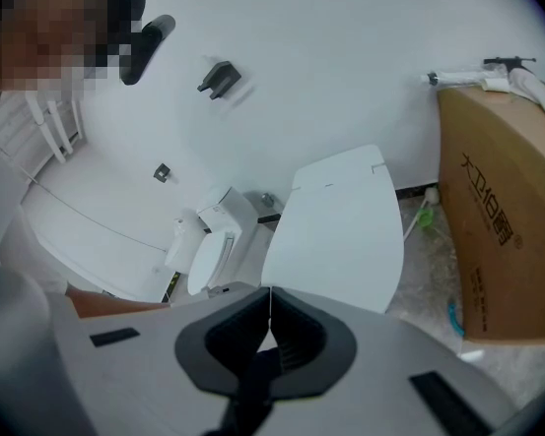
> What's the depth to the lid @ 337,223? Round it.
Estimated at 18 inches.
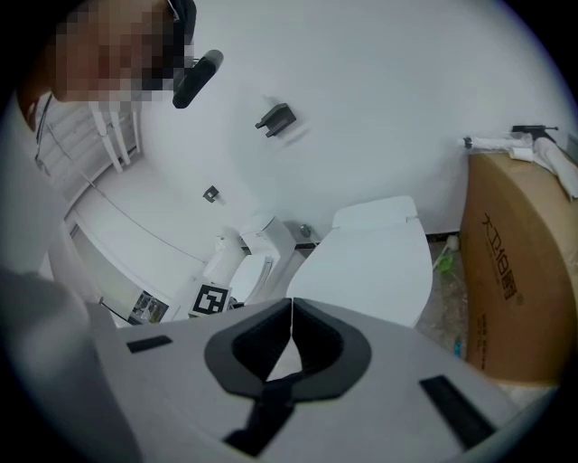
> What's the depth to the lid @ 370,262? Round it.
Estimated at 18 inches.
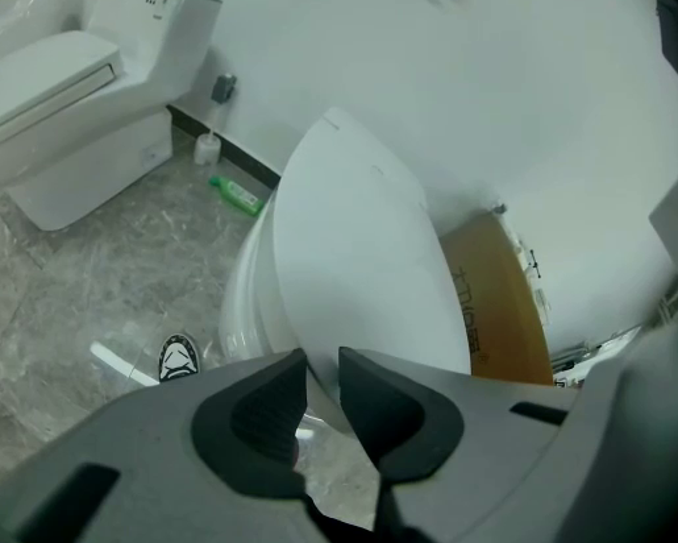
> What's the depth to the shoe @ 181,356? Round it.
Estimated at 17 inches.
